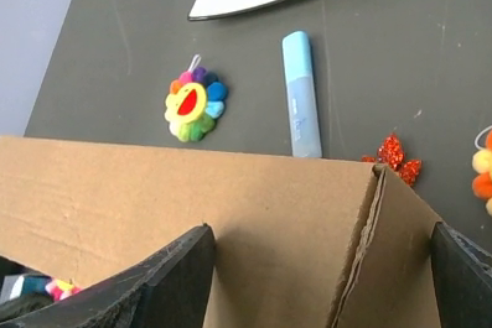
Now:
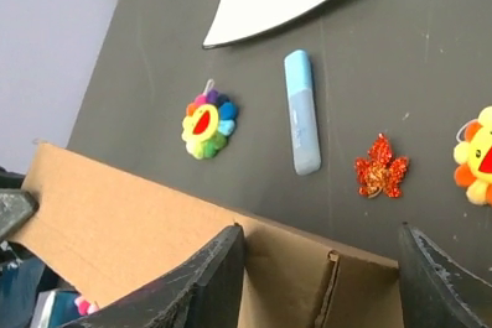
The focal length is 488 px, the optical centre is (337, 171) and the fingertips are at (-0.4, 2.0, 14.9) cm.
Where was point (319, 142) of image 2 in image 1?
[320, 135]
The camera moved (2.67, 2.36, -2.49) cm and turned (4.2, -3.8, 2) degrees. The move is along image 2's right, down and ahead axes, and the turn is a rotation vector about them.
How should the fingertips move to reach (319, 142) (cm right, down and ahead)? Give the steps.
Match in image 1: (320, 135)
Lens distortion: small
Corrected for the turn = (320, 135) rotated by (-4.2, 3.8, -2) degrees = (352, 171)
Disparity in x = 352 - 319 = 33 px
Pixels from centre = 352 - 337 = 15 px
Depth = (focal length * move right - pixels from centre * move ahead) / disparity = (488 * 2.67 - 15 * (-2.49)) / 33 = (1302.96 - (-37.35)) / 33 = 1340.31 / 33 = 40.6 cm
Right of the camera = (x - centre x) * depth / focal length = (319 - 337) * 40.6 / 488 = -1.5 cm
Down from the camera = (y - centre y) * depth / focal length = (142 - 171) * 40.6 / 488 = -2.4 cm
From the fingertips = (right, down, depth) - fingertips = (-1.5, -2.4, 40.6) - (-0.4, 2.0, 14.9) = (-1.1, -4.4, 25.7) cm
Between the fingers? no
